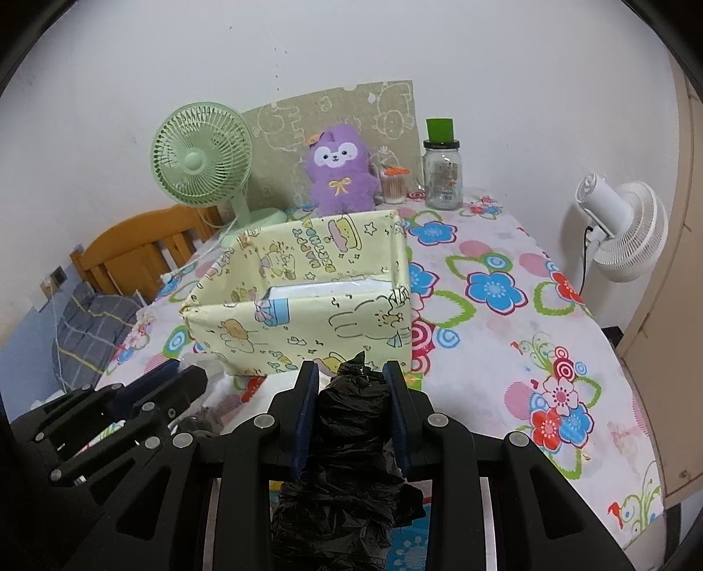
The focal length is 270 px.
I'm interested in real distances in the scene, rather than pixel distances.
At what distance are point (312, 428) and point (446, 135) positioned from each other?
0.511 metres

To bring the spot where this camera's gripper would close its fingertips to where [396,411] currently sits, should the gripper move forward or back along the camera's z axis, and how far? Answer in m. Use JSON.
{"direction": "back", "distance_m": 0.044}

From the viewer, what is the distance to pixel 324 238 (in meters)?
0.311

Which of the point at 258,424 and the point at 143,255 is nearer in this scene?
the point at 258,424

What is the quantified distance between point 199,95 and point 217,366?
0.704 meters

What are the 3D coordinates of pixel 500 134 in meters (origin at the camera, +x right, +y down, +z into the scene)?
(0.362, -0.399, 0.482)

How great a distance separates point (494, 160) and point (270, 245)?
0.569 m

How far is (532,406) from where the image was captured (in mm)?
180

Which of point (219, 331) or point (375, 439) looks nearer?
point (375, 439)

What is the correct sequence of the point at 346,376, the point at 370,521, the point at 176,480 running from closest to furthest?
the point at 176,480 < the point at 370,521 < the point at 346,376

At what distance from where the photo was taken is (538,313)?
0.255 m

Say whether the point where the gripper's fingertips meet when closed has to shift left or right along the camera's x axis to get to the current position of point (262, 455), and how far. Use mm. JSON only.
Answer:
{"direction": "left", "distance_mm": 26}

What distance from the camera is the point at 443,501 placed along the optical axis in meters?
0.047

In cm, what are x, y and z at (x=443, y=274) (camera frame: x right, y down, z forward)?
(12.3, -3.5, 34.0)

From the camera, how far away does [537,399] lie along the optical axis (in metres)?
0.182

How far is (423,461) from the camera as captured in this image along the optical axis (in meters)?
0.064

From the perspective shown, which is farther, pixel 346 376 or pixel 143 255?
pixel 143 255

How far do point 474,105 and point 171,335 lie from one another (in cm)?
75.4

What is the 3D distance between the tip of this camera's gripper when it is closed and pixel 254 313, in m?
0.098

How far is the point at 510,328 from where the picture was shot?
0.818ft

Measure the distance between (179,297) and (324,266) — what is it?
29.8 cm

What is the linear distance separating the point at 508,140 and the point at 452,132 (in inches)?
8.82

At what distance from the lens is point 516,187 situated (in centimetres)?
56.0

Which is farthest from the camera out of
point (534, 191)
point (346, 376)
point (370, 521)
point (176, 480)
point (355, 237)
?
point (534, 191)

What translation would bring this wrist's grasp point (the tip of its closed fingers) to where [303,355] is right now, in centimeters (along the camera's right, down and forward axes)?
(-3.9, 0.9, 9.2)

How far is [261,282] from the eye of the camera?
341 millimetres

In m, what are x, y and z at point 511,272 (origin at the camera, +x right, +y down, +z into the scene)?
(0.220, -0.039, 0.319)
